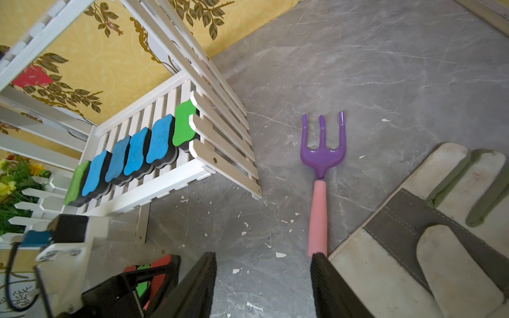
What's the range from the camera to the pink handle?
A) 52.0 centimetres B) 114.3 centimetres C) 23.7 centimetres D) 10.8 centimetres
C)
Q: how far are the fingertips from the purple hand fork?
A) 22.6 centimetres B) 34.3 centimetres
A)
Sideways adjustment for the pink handle?
A) right 7.4 centimetres B) left 7.4 centimetres
A)
